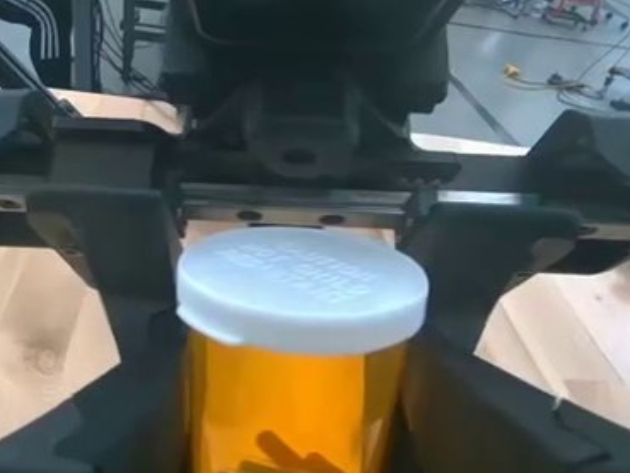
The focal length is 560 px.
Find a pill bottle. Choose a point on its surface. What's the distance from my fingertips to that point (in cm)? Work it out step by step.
Where the fingertips would meet: at (296, 370), depth ≈ 10.9 cm
Pill bottle: at (303, 299), depth ≈ 9.5 cm
Forward = object depth - fingertip depth = 9.5 - 10.9 = -1.4 cm
Right of the fingertips ≈ 0.0 cm
Down from the fingertips ≈ -1.4 cm
Distance = sqrt(forward^2 + right^2 + down^2) = sqrt((-1.4)^2 + 0.0^2 + (-1.4)^2) = 2.0 cm
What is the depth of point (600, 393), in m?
0.377
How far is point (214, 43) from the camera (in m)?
0.120
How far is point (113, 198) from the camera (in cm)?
11.0
